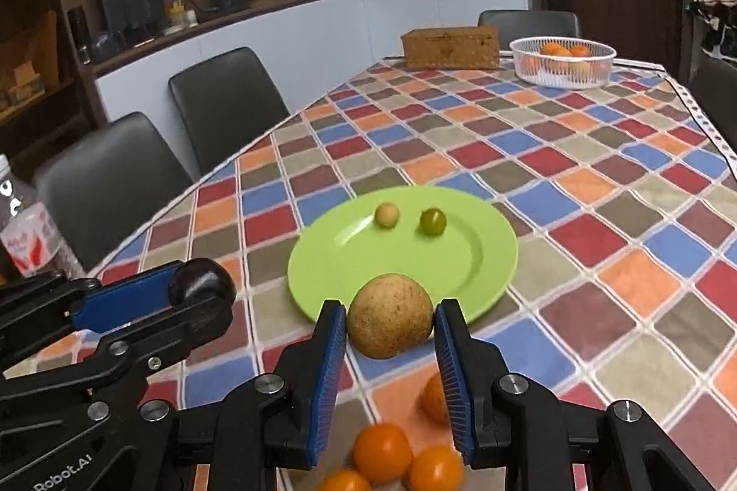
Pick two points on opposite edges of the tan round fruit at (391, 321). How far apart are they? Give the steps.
Physical span ≈ 2.5 cm
Edge pixels: (372, 279), (404, 350)
Apparent span = √((404 − 372)² + (350 − 279)²) = 78 px
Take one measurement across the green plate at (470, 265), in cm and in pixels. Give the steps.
Physical span ≈ 22.1 cm
Edge pixels: (292, 252), (517, 254)
Apparent span = √((517 − 292)² + (254 − 252)²) = 225 px
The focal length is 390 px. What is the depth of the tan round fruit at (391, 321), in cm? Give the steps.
Distance = focal length × physical span / apparent span = 390 × 2.5 / 78 = 12.5 cm
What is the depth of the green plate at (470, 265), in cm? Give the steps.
Distance = focal length × physical span / apparent span = 390 × 22.1 / 225 = 38.3 cm
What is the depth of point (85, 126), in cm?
100.6
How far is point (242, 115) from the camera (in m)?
1.157
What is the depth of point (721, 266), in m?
0.289
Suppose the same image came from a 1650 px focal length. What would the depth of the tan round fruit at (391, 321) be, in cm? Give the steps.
Distance = focal length × physical span / apparent span = 1650 × 2.5 / 78 = 52.9 cm
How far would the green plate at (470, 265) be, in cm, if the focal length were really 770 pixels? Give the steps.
Distance = focal length × physical span / apparent span = 770 × 22.1 / 225 = 75.6 cm
